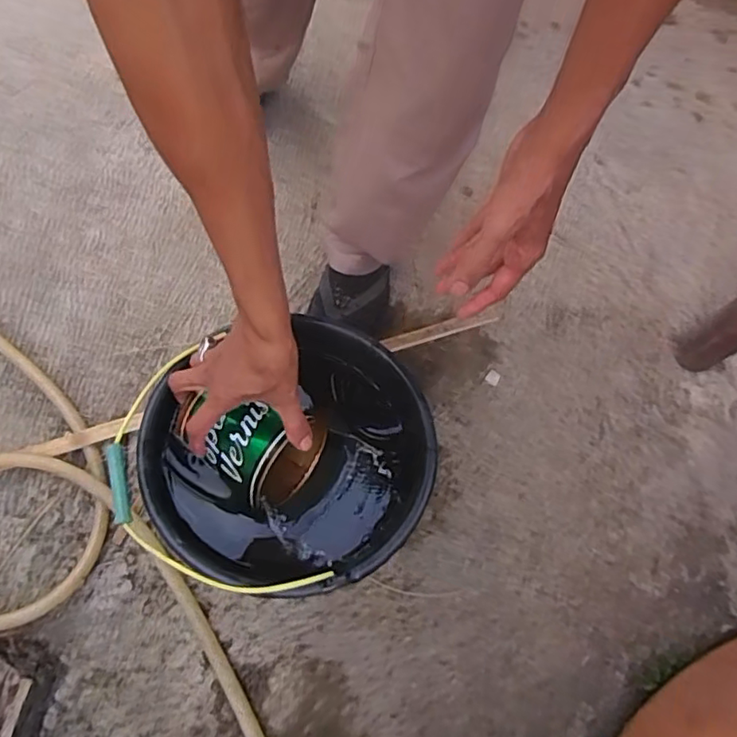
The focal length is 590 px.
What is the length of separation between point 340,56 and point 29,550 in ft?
3.087

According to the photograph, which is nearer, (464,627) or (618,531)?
(464,627)

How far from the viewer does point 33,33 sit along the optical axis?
993 millimetres

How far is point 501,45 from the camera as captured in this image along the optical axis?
0.503m

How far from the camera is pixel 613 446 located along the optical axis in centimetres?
81.4

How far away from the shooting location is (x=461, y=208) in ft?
3.255

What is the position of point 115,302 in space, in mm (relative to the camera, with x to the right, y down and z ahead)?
(-363, -94, 822)

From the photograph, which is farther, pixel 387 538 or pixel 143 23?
pixel 387 538

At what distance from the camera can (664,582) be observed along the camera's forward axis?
75.2 centimetres

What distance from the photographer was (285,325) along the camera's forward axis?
1.516ft

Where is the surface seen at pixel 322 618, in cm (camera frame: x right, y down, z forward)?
(-5.4, 29.0, 67.8)

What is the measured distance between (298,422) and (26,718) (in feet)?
1.355

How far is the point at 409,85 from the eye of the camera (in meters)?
0.513

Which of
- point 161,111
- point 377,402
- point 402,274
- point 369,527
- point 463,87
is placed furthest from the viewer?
point 402,274

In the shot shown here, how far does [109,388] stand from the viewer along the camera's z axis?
2.513ft

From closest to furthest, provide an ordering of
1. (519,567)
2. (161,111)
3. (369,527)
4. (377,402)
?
(161,111) → (369,527) → (377,402) → (519,567)

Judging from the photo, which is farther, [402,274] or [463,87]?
[402,274]

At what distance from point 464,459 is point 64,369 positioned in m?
0.546

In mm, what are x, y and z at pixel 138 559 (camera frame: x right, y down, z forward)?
(-274, 227, 678)

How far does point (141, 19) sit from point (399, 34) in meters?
0.265

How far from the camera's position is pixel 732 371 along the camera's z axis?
893 millimetres

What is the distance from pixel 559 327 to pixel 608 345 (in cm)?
7.1

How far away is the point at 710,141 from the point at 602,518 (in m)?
0.733
